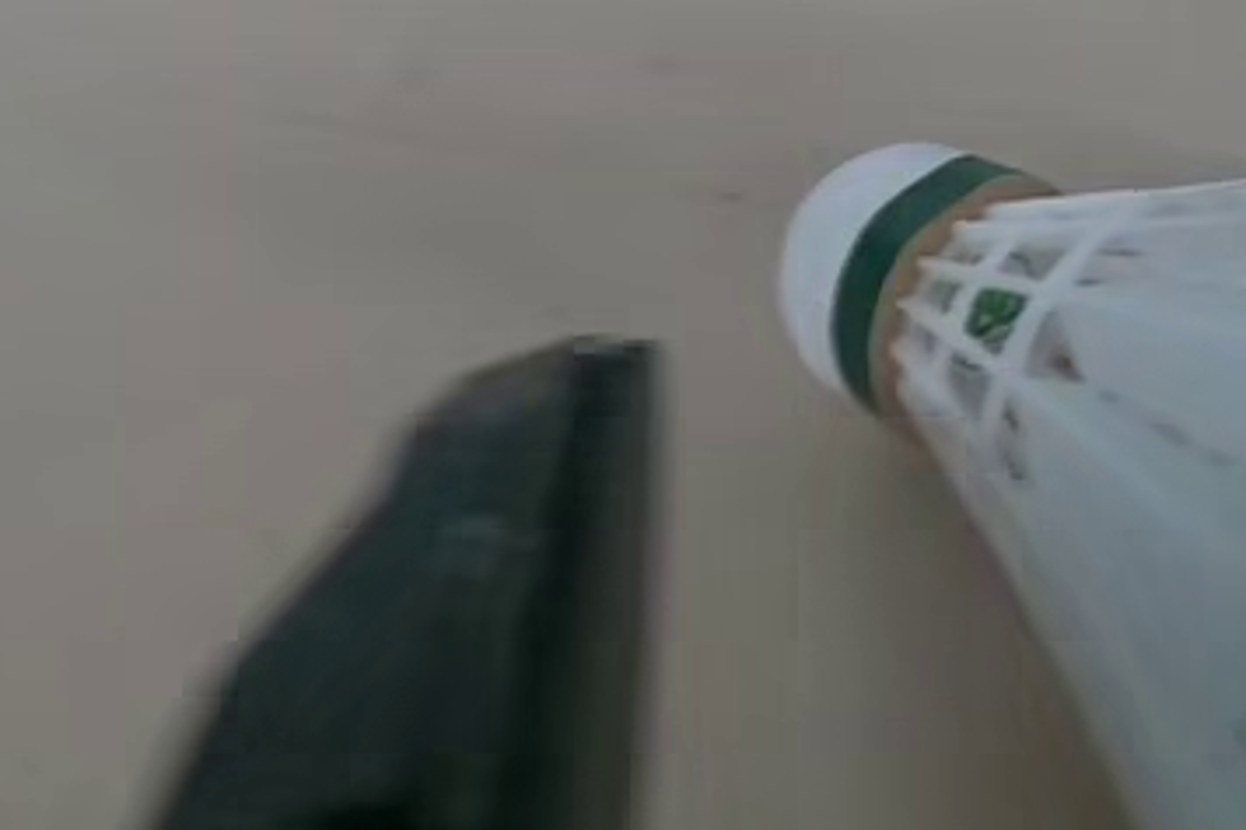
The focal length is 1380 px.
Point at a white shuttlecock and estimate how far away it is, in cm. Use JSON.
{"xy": [1142, 372], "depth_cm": 9.2}
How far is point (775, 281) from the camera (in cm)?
13.7
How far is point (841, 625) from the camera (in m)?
0.108
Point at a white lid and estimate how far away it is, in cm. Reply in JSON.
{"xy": [848, 197], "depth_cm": 11.8}
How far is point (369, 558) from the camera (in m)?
0.069
